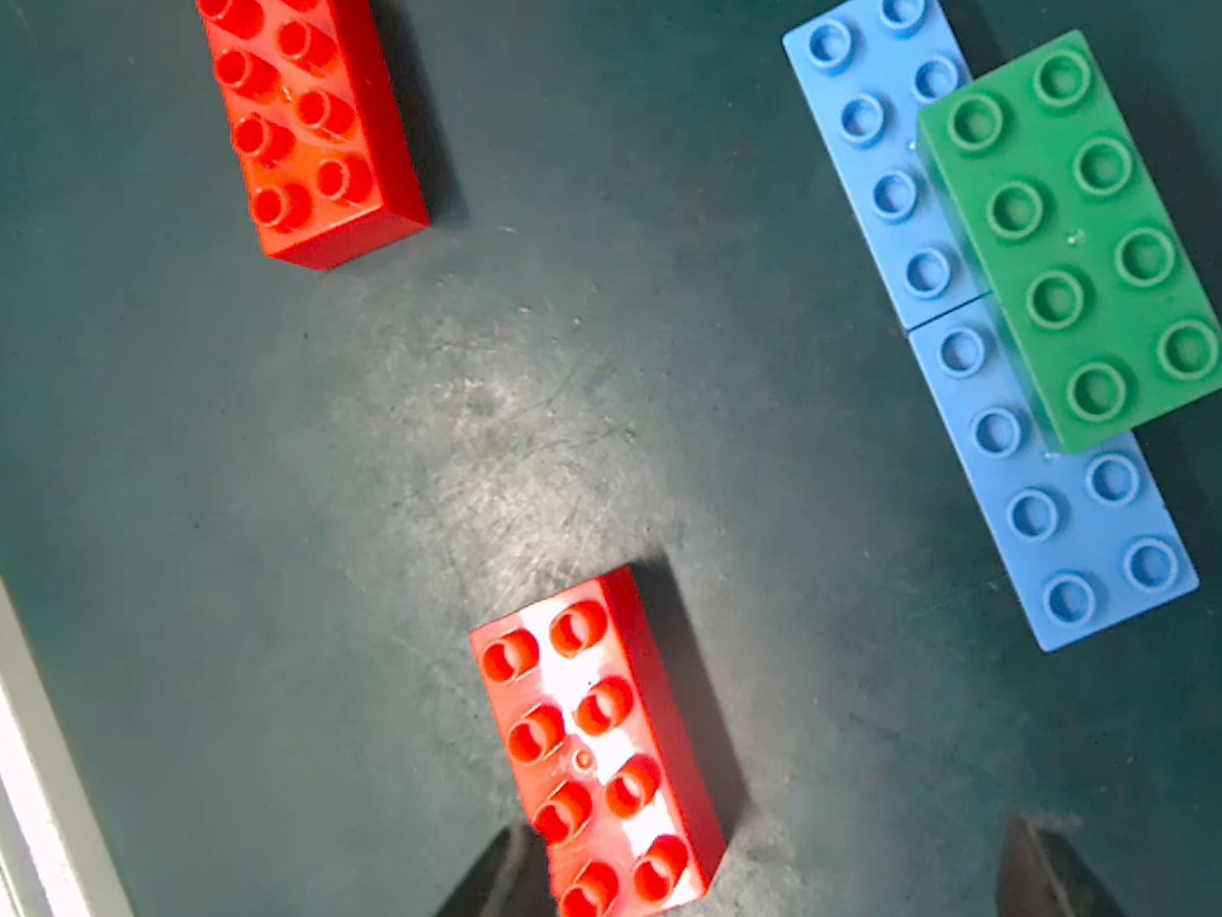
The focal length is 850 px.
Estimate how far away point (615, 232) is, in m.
0.207
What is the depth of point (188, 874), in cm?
21.6
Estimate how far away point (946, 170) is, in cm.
15.8
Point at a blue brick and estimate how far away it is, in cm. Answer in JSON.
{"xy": [872, 53], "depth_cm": 18.0}
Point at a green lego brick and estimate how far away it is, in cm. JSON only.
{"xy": [1057, 212], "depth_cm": 15.6}
